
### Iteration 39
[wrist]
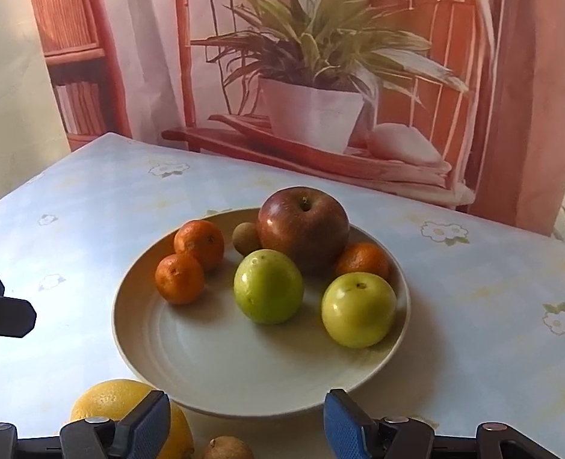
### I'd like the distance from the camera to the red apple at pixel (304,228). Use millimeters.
302 mm

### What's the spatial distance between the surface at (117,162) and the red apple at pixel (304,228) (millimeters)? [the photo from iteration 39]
335 mm


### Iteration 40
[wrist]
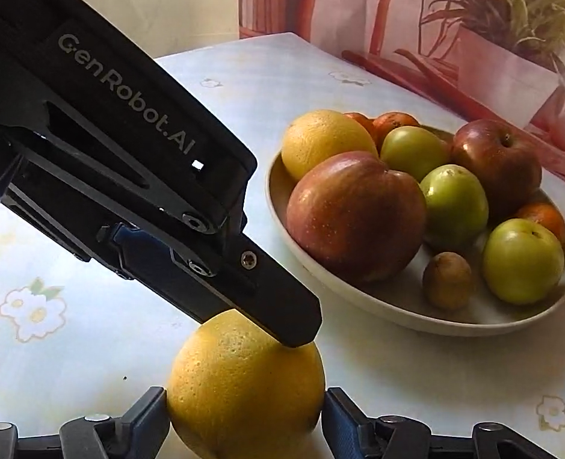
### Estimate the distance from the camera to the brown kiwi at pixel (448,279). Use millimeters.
204 mm

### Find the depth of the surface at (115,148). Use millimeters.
78 mm

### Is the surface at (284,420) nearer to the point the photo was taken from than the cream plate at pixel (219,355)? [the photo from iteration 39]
yes

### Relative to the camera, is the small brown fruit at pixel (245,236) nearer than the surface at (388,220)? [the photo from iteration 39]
yes

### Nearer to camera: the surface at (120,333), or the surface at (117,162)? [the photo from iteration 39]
the surface at (120,333)

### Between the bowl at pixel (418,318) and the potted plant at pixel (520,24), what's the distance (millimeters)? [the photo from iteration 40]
415 mm

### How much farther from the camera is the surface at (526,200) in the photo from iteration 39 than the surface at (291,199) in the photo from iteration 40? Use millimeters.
276 mm

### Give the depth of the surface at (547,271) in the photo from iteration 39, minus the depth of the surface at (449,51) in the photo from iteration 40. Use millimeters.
-172 mm

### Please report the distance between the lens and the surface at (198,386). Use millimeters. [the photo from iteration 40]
115 mm

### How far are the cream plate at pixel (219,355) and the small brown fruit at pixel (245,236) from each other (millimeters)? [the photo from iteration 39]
103 mm

